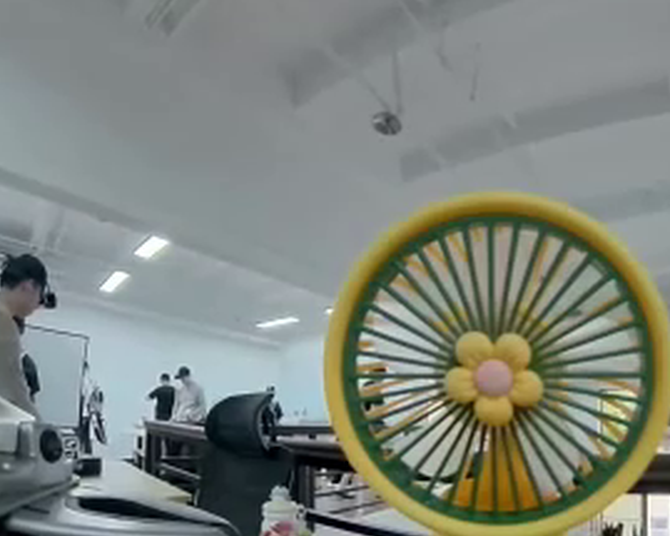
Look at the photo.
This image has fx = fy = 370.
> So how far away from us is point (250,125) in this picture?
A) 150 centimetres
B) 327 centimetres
B
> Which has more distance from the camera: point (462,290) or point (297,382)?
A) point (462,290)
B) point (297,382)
B
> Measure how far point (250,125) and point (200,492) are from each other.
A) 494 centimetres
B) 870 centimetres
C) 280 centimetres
C
